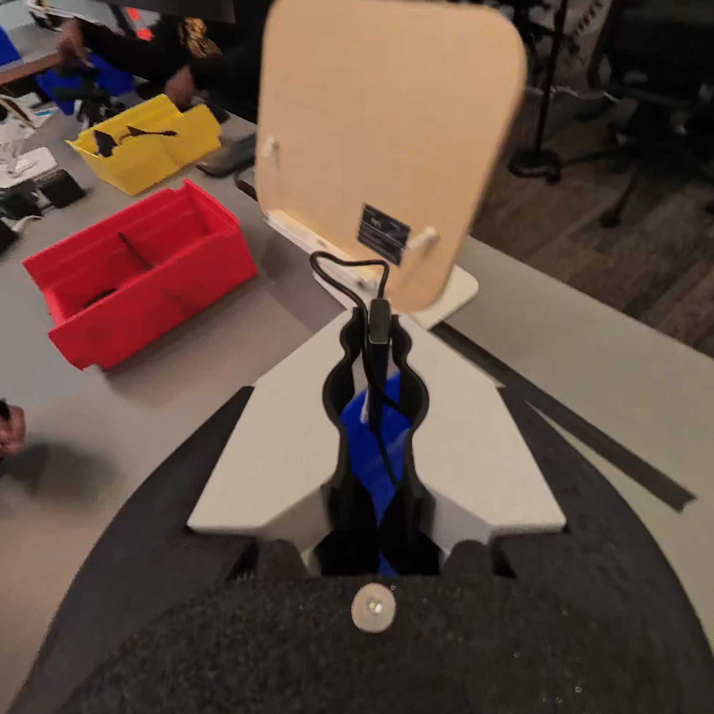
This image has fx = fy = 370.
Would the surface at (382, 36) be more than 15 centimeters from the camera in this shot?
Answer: Yes
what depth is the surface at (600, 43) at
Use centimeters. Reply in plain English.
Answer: Estimated at 121.5 centimeters.
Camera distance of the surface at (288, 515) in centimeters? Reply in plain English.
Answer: About 6.7 centimeters from the camera.
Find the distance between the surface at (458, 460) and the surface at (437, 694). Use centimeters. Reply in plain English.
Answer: About 3.8 centimeters.
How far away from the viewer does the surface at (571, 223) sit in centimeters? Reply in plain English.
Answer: The camera is 148.8 centimeters from the surface at (571, 223).
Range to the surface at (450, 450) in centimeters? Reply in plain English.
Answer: The depth is 7.6 centimeters.
